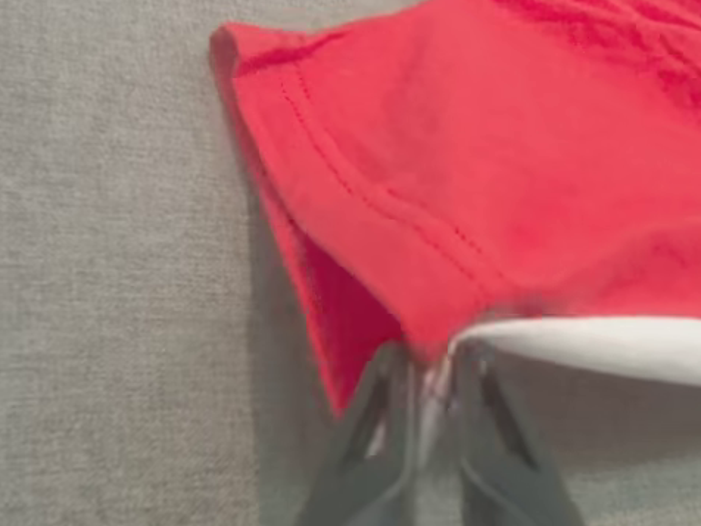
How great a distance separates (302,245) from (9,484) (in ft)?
0.235

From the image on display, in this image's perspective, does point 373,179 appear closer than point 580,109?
Yes

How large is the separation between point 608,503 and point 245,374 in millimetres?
92

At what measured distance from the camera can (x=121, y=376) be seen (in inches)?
5.75

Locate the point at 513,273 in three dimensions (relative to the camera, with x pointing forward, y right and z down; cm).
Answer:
(15.9, 3.6, 0.3)

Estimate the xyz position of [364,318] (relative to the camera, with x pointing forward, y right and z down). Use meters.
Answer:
(0.156, 0.003, 0.012)

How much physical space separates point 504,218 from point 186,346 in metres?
0.079

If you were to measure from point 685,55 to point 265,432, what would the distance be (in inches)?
7.64

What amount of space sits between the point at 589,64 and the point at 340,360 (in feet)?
0.486

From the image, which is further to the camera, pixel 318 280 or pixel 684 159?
pixel 684 159

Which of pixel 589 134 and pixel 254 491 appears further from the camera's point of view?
pixel 589 134

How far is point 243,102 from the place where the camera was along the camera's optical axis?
184 millimetres

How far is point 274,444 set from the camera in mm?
149

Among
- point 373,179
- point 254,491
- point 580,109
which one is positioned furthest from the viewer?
point 580,109

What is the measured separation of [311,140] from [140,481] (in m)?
0.087

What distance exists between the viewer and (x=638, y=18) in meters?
0.247

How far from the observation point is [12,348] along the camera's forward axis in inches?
5.60

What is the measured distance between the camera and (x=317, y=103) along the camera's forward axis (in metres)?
0.190

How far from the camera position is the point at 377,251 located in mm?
157

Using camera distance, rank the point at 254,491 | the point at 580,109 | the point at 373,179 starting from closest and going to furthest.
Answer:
the point at 254,491 < the point at 373,179 < the point at 580,109

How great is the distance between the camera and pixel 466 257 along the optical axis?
0.522 feet

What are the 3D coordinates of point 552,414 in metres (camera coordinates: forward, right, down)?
(0.174, 0.049, 0.038)

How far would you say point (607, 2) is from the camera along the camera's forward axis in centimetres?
25.4
